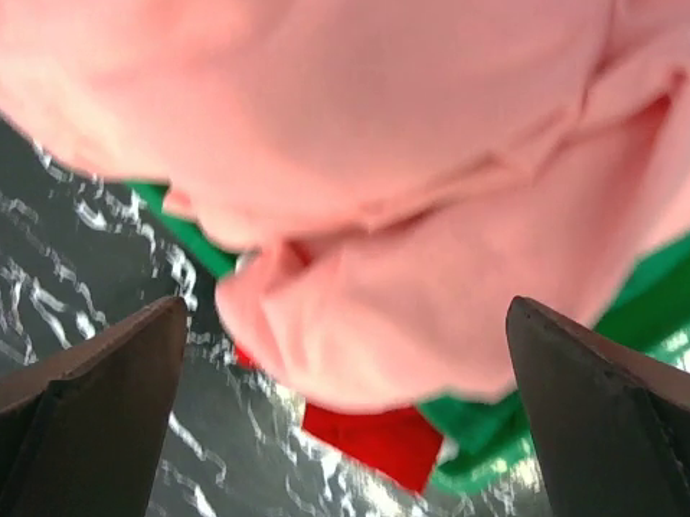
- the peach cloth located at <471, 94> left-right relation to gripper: Right.
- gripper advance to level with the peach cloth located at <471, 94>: 5 cm.
